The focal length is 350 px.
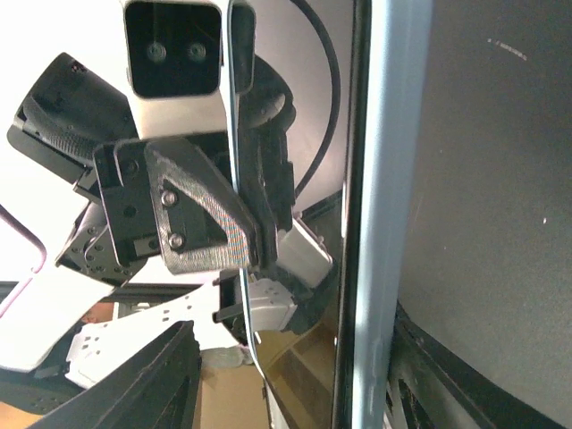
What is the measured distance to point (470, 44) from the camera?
10.01 inches

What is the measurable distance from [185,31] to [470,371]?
16.2cm

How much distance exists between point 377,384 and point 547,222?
164mm

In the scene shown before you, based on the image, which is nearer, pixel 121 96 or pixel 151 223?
pixel 151 223

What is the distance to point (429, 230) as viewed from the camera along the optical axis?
29.0cm

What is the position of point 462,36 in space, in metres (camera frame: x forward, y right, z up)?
(0.263, 0.137, 0.137)

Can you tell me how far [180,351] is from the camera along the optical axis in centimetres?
7.8

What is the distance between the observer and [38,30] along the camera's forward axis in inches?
19.61

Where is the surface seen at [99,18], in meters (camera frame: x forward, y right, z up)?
(0.505, -0.267, 0.288)

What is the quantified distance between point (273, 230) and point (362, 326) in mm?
53

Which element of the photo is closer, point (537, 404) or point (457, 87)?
point (537, 404)

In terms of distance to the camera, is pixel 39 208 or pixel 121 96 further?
pixel 39 208

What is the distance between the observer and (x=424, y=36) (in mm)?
61

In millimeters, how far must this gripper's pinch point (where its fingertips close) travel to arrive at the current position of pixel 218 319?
282

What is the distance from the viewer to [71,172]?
0.780 feet

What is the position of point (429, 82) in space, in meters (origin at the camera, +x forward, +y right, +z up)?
(0.302, 0.128, 0.116)

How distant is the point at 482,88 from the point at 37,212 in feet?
2.150

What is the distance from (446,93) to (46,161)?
0.985 feet

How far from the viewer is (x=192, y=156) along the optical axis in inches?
5.87

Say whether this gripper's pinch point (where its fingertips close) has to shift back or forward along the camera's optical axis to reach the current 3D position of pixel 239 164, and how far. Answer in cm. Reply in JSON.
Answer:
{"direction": "forward", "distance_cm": 4.9}

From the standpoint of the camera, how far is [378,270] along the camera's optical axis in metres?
0.075

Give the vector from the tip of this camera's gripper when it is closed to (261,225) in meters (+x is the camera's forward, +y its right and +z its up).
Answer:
(0.028, -0.010, 0.030)

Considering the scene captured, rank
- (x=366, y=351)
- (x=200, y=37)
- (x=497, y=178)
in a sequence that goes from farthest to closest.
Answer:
(x=497, y=178), (x=200, y=37), (x=366, y=351)

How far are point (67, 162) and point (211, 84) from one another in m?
0.131

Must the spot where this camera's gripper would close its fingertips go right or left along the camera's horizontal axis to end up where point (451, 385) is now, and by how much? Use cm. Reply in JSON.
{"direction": "right", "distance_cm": 2.6}

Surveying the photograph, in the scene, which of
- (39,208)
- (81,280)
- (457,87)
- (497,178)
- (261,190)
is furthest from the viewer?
(39,208)

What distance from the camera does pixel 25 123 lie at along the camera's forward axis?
215 mm
